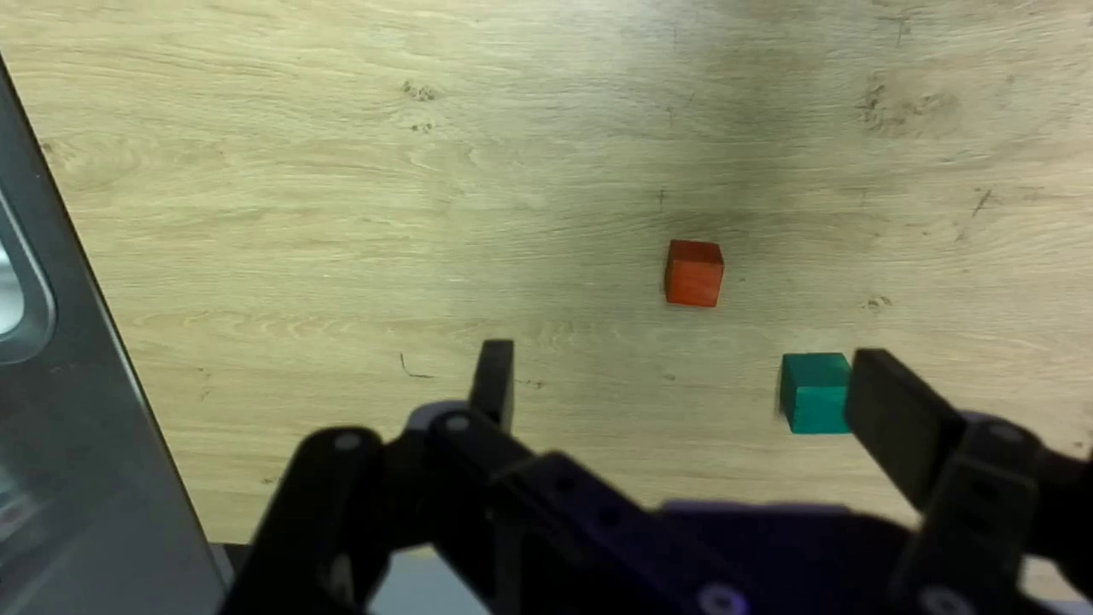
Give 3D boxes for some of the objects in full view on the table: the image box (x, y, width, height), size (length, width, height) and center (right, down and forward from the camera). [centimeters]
- red cube: [664, 240, 60, 67], [4.2, 4.1, 3.2], [11.7, -2.8, 50.4] cm

